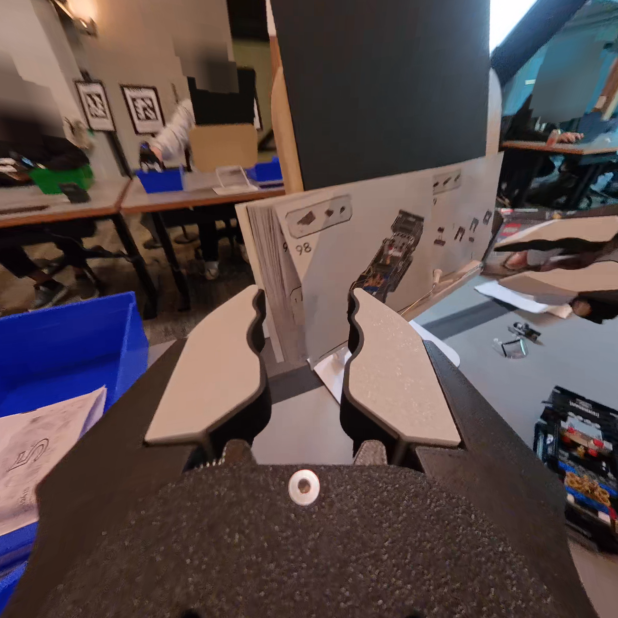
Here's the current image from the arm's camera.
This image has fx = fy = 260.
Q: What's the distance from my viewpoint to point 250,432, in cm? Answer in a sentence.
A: In camera coordinates, point 250,432 has a depth of 7.2 centimeters.
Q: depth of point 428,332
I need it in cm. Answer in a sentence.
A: Point 428,332 is at a depth of 47.7 centimeters.
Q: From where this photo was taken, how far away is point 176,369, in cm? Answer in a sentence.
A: The depth of point 176,369 is 7.8 centimeters.
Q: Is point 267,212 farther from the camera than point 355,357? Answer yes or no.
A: Yes
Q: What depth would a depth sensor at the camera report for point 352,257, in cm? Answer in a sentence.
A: From the lens, point 352,257 is about 19.4 centimeters away.
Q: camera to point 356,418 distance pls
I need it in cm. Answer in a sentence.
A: The camera is separated from point 356,418 by 7.1 centimeters.
